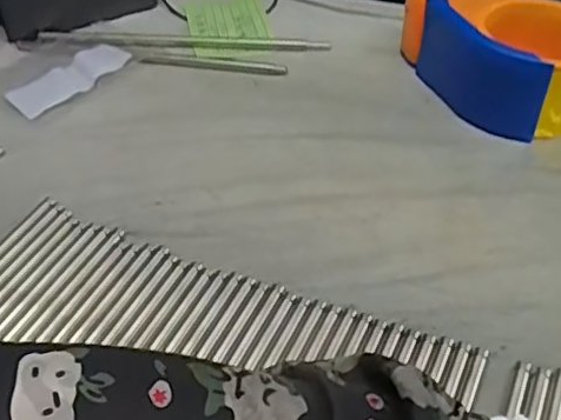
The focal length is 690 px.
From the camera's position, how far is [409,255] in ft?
1.24

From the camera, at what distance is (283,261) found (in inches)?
14.95

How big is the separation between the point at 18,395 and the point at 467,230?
0.890 ft

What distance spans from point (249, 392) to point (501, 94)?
296 millimetres

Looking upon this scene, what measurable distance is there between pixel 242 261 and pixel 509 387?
0.491 feet

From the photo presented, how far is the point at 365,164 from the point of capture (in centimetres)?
43.9

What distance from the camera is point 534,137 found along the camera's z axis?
1.449 feet

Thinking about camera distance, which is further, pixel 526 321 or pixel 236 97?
pixel 236 97

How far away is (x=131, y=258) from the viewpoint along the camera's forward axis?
386 mm

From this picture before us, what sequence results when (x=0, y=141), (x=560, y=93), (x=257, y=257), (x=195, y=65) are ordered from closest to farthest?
(x=257, y=257)
(x=560, y=93)
(x=0, y=141)
(x=195, y=65)

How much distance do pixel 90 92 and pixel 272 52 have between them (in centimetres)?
14.3

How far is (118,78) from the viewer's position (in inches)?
20.46

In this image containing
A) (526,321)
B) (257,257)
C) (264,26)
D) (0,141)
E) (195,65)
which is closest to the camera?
(526,321)

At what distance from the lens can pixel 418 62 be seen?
498mm

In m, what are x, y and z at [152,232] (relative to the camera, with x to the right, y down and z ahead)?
(-0.073, 0.013, 0.395)

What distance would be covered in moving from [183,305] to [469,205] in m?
0.17

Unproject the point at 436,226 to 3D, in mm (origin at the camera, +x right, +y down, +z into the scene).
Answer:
(88, 9, 393)

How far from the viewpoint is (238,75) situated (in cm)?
51.1

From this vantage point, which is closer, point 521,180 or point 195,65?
point 521,180

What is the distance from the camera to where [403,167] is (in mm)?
434

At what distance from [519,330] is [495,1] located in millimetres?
228

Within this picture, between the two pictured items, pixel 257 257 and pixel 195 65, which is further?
pixel 195 65

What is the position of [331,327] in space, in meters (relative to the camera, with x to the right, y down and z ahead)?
(0.025, 0.058, 0.341)
